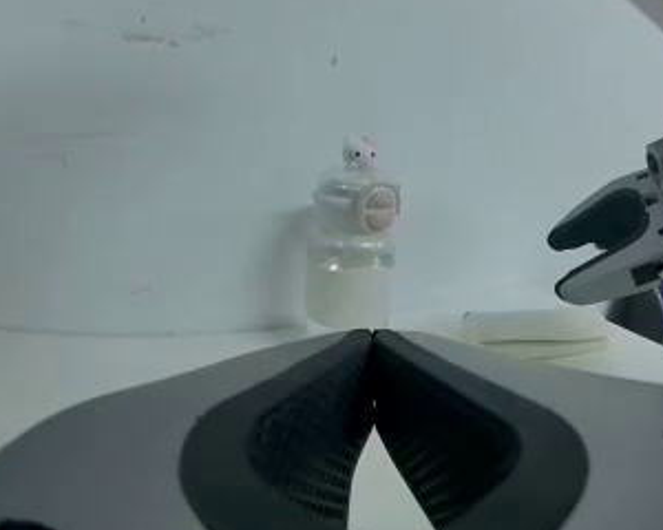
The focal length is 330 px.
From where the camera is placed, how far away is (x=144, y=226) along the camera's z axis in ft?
0.94

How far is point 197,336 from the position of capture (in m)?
0.33

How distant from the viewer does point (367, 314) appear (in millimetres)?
283

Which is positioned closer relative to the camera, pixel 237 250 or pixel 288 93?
pixel 288 93

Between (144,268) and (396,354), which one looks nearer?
(396,354)

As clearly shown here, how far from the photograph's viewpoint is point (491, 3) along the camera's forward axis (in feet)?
0.95

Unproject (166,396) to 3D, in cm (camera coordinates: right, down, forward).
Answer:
(-3.9, 3.3, 8.0)

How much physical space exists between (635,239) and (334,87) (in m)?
0.29

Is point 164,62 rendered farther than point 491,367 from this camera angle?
Yes

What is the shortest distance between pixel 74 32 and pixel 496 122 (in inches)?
17.94

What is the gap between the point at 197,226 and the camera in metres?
0.30

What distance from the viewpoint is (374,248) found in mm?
261

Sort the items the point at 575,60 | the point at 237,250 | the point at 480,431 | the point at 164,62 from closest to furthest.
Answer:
the point at 480,431 < the point at 164,62 < the point at 237,250 < the point at 575,60

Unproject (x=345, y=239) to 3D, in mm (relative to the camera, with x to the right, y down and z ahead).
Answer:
(11, -19, 260)

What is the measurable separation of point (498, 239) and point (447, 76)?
23.1 cm

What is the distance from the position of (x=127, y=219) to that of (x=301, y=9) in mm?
247

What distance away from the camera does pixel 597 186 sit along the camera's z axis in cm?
46.9

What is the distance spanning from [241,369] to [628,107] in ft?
2.44

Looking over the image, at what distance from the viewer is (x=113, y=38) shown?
215 millimetres

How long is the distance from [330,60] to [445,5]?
157mm

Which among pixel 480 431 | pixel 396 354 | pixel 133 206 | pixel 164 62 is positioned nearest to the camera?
pixel 480 431

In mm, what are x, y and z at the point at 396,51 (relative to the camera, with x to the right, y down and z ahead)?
(63, -213, 285)

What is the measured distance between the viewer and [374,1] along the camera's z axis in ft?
0.84
